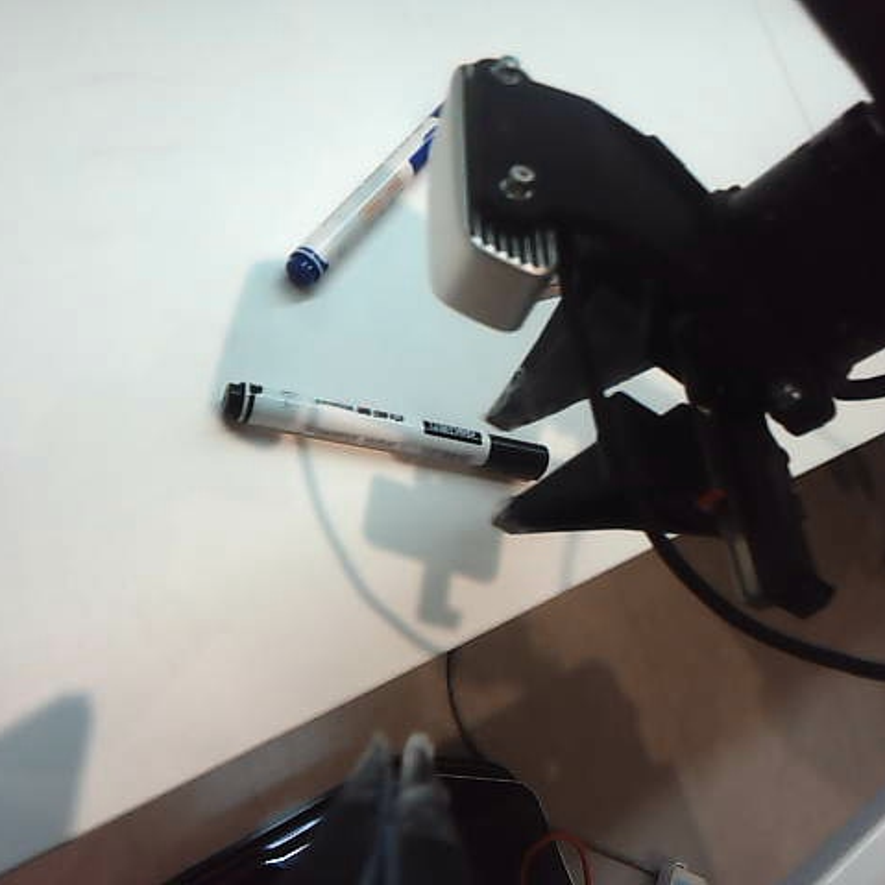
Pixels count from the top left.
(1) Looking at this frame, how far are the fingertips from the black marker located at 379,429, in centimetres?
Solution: approximately 25.8 cm
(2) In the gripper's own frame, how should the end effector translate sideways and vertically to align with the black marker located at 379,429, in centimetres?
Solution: left by 3.4 cm, then down by 8.4 cm
